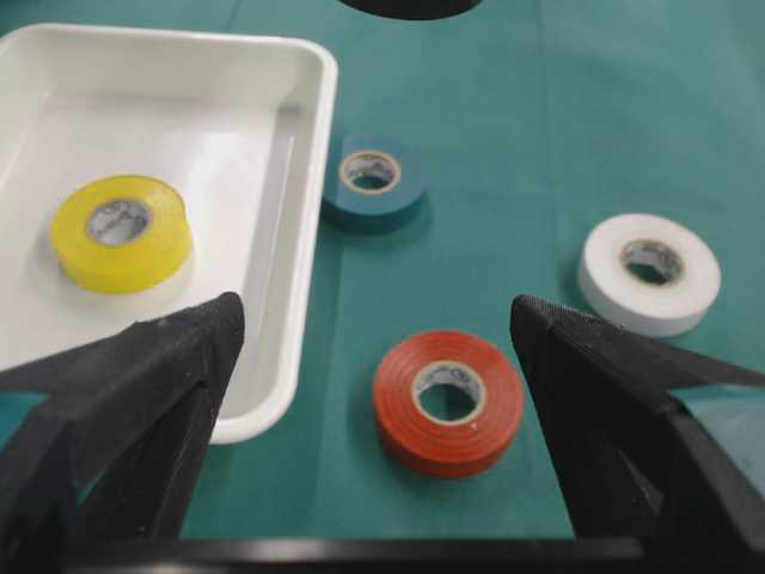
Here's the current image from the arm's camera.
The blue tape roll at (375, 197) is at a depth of 45.4 cm.
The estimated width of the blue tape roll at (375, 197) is 5.3 cm.
